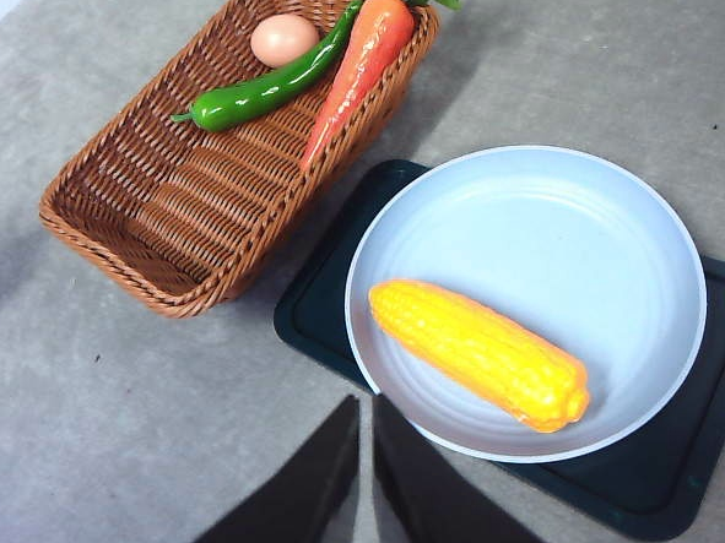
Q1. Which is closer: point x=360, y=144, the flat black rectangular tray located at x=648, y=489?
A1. the flat black rectangular tray located at x=648, y=489

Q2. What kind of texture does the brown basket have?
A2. Woven wicker

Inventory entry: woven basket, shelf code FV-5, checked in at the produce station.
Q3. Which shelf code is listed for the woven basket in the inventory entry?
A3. The shelf code listed for the woven basket is FV-5.

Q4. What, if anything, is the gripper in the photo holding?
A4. The gripper is not holding anything.

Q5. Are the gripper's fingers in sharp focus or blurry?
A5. Blurry

